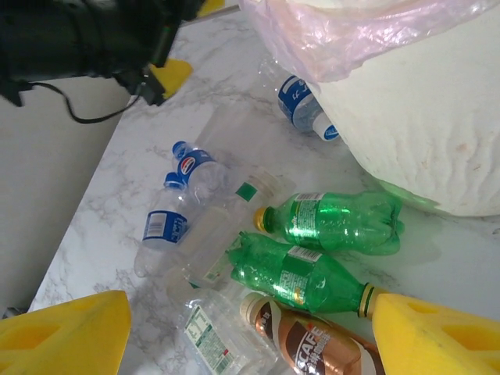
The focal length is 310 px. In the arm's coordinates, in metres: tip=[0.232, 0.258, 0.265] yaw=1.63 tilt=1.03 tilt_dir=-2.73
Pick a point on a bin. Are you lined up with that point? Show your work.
Bin: pixel (422, 125)
Where the gripper would land if lowered straight down: (385, 342)
Offset right in the picture: about 0.065 m
Offset up in the picture: about 0.097 m
Picture right, in the arm's axes = (cos(yaw), sin(yaw)) = (cos(1.63), sin(1.63)) = (-0.059, 0.998)
Picture up, in the arm's axes = (-sin(yaw), cos(yaw)) = (-0.998, -0.059)
Move = offset right * picture right + offset up * picture up = 0.065 * (-0.059, 0.998) + 0.097 * (-0.998, -0.059) = (-0.101, 0.059) m
Goal = tip + move = (0.232, 0.258) + (-0.101, 0.059) = (0.131, 0.317) m
Length of the move = sqrt((-0.101)^2 + 0.059^2) = 0.117 m
Lined up (within 0.02 m)? 0.117 >= 0.02, so no
